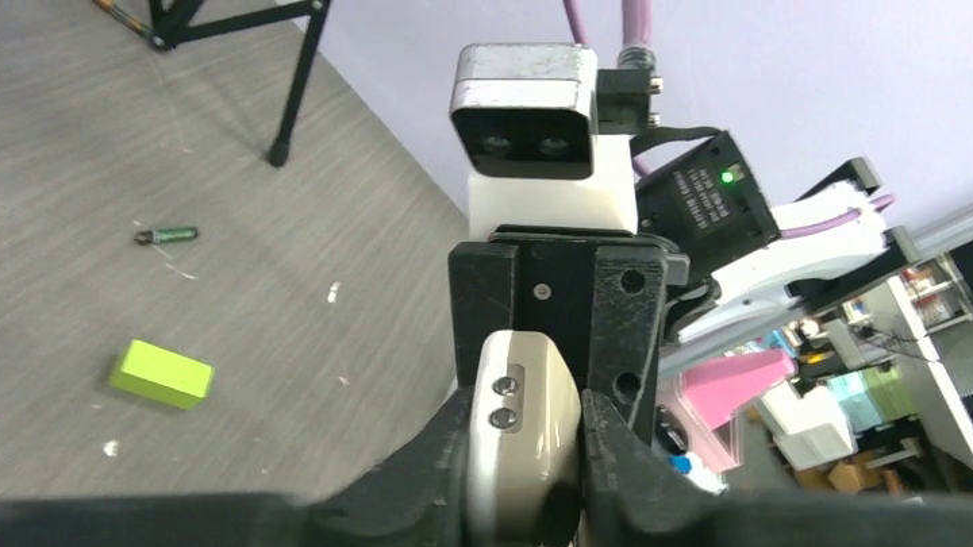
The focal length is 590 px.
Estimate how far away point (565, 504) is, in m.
0.11
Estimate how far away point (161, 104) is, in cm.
49.1
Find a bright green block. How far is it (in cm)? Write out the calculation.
Location: (160, 374)
Endpoints: (153, 400), (170, 350)
Size in the image = sqrt((170 - 153)**2 + (400 - 350)**2) = 53 px
Physical size ~ 3.4 cm
Distance = focal length * physical size / size in the image = 590 * 3.4 / 53 = 37.8 cm
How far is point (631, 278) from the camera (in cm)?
18.5
